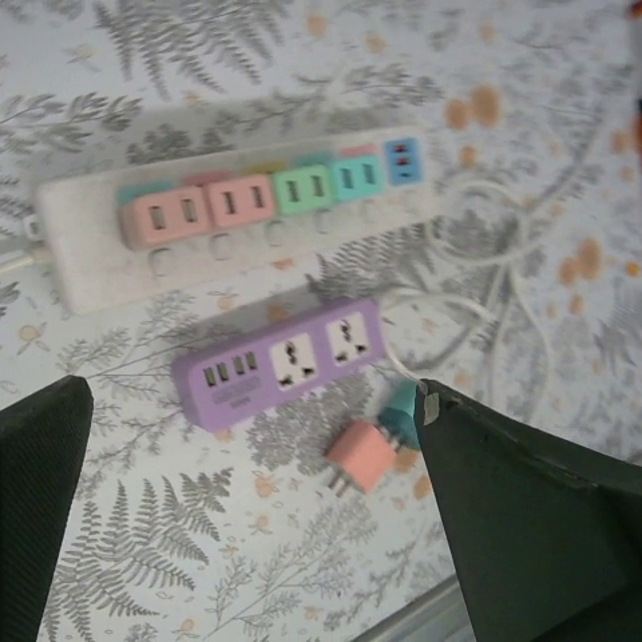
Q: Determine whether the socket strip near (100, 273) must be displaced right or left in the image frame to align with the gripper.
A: right
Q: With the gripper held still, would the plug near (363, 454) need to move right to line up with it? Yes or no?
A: no
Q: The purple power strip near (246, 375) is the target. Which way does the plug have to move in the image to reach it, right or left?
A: left
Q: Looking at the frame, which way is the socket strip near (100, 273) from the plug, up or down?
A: up
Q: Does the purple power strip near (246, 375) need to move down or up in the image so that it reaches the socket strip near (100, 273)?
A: up
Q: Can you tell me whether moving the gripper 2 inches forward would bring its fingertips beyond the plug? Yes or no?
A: no
